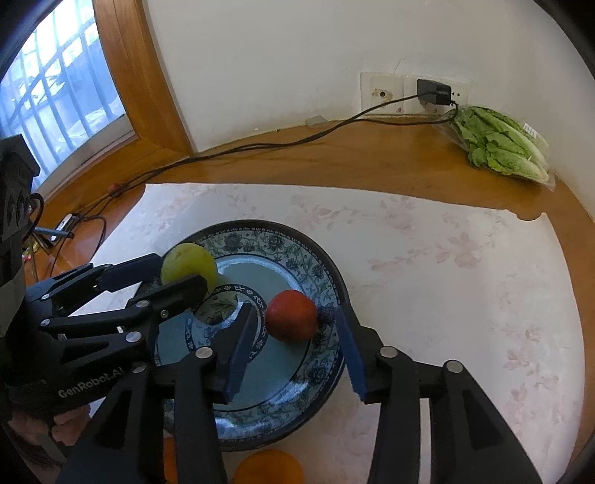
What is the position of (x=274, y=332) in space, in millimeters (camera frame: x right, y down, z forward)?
(-14, 47, 127)

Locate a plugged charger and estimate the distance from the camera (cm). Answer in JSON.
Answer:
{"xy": [433, 92], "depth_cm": 27.2}

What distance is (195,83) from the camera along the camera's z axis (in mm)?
282

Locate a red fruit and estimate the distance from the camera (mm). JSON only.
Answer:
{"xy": [292, 315], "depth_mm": 124}

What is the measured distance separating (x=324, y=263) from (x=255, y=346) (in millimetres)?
73

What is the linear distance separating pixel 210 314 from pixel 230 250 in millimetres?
58

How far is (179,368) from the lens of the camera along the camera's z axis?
0.212ft

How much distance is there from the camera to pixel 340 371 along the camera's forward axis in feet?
0.361

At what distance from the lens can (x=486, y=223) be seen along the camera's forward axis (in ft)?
0.566

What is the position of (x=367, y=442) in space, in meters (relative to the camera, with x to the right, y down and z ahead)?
(0.040, 0.111, 0.095)

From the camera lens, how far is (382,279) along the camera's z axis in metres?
0.162

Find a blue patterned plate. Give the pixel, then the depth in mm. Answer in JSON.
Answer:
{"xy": [282, 413], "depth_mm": 105}

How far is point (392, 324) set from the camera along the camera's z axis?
0.140 metres

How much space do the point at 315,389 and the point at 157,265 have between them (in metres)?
0.149

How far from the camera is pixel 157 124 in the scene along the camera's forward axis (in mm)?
307

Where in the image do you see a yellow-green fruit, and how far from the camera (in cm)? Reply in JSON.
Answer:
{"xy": [187, 263], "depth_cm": 14.3}

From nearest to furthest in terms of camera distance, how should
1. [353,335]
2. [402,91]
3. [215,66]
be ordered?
[353,335], [215,66], [402,91]

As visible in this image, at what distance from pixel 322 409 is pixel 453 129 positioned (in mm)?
395

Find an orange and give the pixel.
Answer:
(269,467)

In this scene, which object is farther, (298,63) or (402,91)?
(402,91)

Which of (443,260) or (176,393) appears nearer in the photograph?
(176,393)

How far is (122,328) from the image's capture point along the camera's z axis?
0.084 metres
